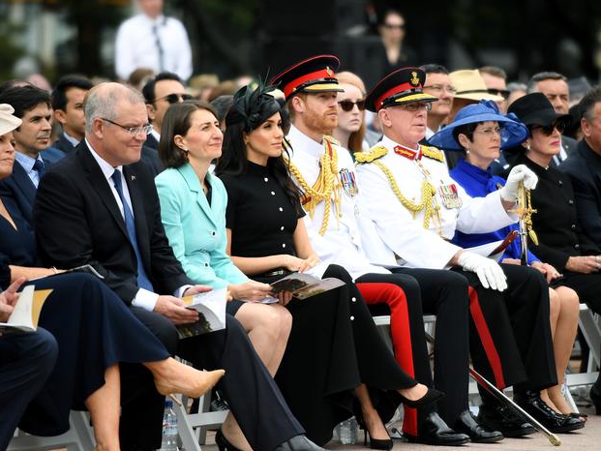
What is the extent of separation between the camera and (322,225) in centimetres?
1645

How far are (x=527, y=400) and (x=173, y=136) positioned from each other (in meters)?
2.88

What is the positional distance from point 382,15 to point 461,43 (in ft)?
22.2

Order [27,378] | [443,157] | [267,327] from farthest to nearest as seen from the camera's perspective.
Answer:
1. [443,157]
2. [267,327]
3. [27,378]

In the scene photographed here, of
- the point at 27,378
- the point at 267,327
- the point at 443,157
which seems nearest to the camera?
the point at 27,378

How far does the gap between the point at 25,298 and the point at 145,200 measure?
2306 millimetres

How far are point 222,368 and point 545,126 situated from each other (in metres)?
5.75

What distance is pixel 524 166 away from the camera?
55.3ft

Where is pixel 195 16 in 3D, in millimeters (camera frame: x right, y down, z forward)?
(-1882, -3720, 51838)

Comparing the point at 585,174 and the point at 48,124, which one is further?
the point at 585,174

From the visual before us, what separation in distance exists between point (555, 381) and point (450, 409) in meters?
1.12

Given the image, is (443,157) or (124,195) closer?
(124,195)

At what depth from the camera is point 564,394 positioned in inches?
691

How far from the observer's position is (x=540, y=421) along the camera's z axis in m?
16.5

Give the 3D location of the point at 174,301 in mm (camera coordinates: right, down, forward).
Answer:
(-582, 351, 13437)

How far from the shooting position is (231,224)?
15531 mm

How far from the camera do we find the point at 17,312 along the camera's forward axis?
12.0 m

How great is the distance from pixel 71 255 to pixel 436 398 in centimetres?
257

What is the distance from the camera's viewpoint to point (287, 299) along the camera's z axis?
47.7 ft

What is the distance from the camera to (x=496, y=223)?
17455mm

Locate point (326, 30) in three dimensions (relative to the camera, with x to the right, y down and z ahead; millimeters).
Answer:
(230, -1718, 25608)

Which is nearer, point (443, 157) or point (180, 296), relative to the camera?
point (180, 296)

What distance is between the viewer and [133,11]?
61742 millimetres
